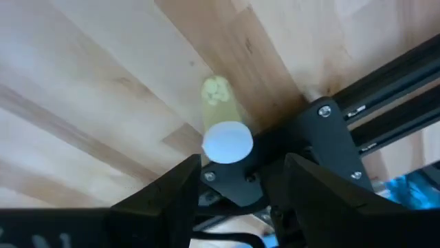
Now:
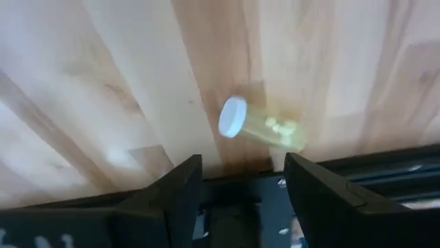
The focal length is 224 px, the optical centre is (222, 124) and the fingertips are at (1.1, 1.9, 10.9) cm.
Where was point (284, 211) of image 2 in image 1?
[343, 147]
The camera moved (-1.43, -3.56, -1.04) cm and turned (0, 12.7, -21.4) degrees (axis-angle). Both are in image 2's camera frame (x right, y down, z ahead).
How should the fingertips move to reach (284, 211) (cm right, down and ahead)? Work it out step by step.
Match in image 1: (343, 147)
Lens distortion: small
Without the rotation = (343, 147) rotated by (0, -12.7, 21.4) degrees = (271, 176)
Shift in y = 176 - 211 = -35 px
Pixels from centre = 176 - 124 = 52 px
Depth = (focal length × move down - pixels from centre × move ahead) / shift = (224 × (-3.56) - 52 × (-1.04)) / (-35) = (-797.44 - (-54.08)) / (-35) = -743.36 / (-35) = 21.2 cm
Right of the camera = (x - centre x) × depth / focal length = (284 - 222) × 21.2 / 224 = 5.9 cm
Down from the camera = (y - centre y) × depth / focal length = (211 - 124) × 21.2 / 224 = 8.2 cm
Offset = (right, down, depth) - fingertips = (5.9, 8.2, 21.2) - (1.1, 1.9, 10.9) = (4.8, 6.3, 10.3) cm
If I closed now, would that point be between the fingertips? no
